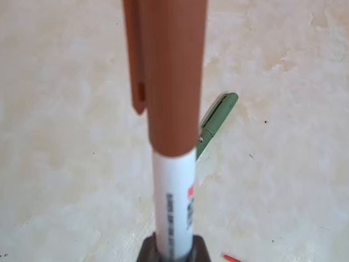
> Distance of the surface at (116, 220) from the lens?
28cm
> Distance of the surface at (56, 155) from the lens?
29cm
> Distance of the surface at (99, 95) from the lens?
32cm
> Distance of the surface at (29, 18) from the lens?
34cm
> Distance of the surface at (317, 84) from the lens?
39cm
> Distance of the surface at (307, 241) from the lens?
31cm
